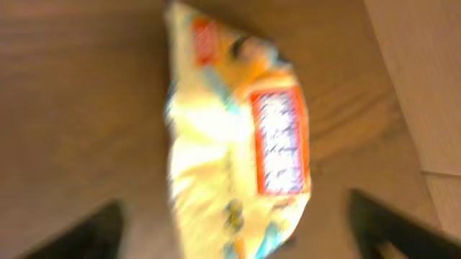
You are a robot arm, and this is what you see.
<question>If the hand keeps moving straight where it points, how far until the fingertips are level with the yellow snack packet in millimetres?</question>
<answer>102 millimeters.</answer>
